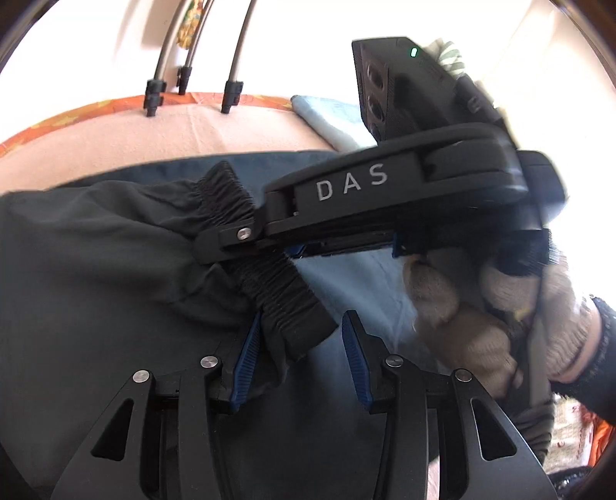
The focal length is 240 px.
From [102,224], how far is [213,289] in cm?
8.7

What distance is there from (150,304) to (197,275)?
31 mm

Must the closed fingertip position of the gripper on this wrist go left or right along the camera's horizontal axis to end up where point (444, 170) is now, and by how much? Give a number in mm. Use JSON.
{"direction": "right", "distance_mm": 33}

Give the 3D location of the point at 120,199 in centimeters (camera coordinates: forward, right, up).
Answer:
(12.2, -12.5, 3.8)

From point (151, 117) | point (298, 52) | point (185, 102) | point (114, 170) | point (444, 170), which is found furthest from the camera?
point (298, 52)

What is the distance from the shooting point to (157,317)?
10.3 cm

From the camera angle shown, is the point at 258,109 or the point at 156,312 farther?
the point at 258,109

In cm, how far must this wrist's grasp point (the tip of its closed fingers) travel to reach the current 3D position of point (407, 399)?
8.2

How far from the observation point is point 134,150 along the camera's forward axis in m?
0.173

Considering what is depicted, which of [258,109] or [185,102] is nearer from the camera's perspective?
[185,102]

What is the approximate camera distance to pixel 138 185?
0.135m

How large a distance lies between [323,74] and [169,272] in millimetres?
491

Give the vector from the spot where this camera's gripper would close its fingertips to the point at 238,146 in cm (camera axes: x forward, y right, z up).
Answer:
(10.8, -7.2, 15.6)

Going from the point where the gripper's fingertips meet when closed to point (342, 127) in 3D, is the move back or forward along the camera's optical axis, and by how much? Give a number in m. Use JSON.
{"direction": "forward", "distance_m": 0.210}

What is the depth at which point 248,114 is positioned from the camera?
0.982 ft

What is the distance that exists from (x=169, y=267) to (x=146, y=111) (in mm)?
256

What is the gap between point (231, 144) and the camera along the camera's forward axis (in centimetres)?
23.5

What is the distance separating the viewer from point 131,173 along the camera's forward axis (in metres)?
0.137

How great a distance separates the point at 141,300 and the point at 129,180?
0.096 meters

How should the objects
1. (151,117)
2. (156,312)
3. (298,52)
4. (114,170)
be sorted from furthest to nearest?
(298,52)
(151,117)
(114,170)
(156,312)

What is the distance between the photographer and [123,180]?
130 mm

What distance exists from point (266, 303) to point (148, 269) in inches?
2.68

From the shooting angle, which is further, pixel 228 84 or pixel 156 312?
pixel 228 84

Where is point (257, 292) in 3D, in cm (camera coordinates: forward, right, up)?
(11.2, -2.2, -1.8)

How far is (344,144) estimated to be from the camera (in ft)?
1.041

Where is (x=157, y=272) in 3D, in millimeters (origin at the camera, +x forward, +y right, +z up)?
(110, -79, -9)

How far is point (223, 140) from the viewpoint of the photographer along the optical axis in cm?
23.4
